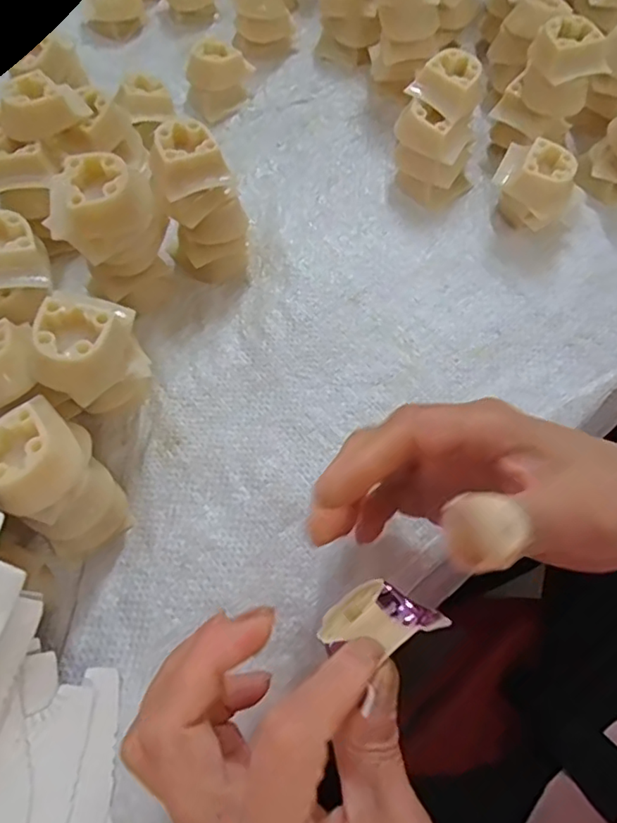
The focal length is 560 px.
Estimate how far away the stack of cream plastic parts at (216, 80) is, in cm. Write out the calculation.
Endpoints: (212, 37), (212, 124)
Real size: about 6.3 cm
Size in pixels = 124 - 37 = 87 px
Distance from the camera = focal length * real size / size in pixels = 560 * 6.3 / 87 = 40.6 cm
